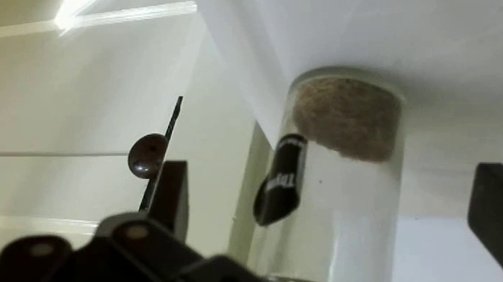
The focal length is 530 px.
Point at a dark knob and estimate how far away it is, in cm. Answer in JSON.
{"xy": [146, 155], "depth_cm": 62.0}
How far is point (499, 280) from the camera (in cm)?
28.4
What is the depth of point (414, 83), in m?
0.18
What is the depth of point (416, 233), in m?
0.31
